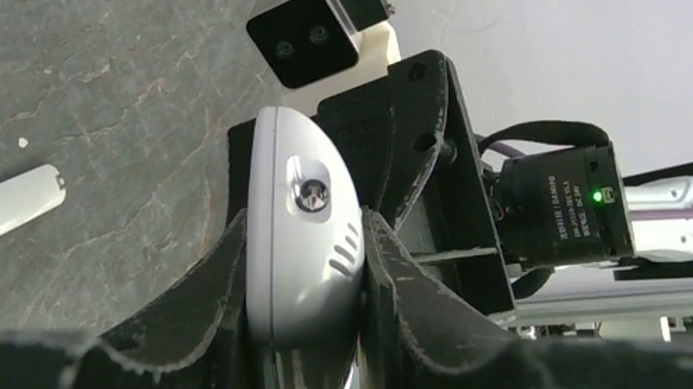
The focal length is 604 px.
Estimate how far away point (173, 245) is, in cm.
49.4
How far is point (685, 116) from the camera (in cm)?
72.9
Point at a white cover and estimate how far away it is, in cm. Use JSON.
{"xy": [16, 201], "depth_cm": 35.4}
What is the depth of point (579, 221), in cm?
26.7
